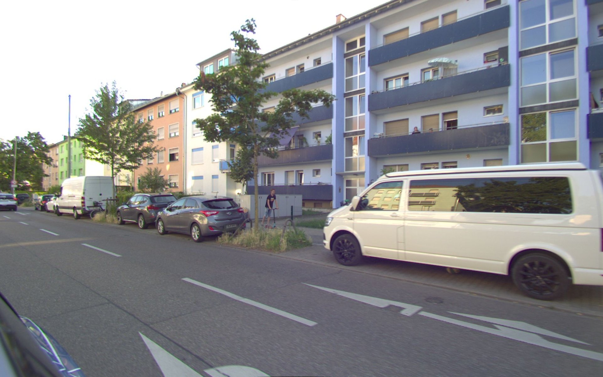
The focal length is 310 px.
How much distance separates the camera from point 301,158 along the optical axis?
23.3 meters

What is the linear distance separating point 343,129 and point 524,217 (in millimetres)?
17852

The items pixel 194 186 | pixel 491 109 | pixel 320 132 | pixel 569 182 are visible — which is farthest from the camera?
pixel 194 186

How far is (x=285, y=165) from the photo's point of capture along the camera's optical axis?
84.6 ft

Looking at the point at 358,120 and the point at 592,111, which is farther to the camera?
the point at 358,120

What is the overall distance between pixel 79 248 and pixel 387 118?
17.4 meters

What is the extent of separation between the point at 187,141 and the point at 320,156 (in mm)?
18069

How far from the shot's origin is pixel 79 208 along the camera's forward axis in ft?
63.0

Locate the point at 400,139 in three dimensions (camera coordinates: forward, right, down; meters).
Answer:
(18.21, 6.05, -2.69)

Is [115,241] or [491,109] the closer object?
[115,241]

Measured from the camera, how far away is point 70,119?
2418 centimetres

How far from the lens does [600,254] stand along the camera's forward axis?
168 inches

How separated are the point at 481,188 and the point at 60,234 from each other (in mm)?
13294

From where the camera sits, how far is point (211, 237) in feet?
35.9

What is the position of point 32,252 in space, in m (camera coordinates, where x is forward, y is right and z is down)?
(7.69, -6.50, 1.54)

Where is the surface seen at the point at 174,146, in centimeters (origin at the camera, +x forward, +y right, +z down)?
(3585, -1403, -451)

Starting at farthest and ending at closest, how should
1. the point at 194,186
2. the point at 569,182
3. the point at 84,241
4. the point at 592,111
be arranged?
the point at 194,186, the point at 592,111, the point at 84,241, the point at 569,182

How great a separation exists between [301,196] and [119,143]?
10423 millimetres

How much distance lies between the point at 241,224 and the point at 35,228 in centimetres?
980

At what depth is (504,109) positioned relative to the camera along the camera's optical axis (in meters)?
15.8

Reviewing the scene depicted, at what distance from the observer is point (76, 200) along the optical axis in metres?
19.1

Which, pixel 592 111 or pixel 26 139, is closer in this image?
pixel 592 111

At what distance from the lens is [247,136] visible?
9.70 meters
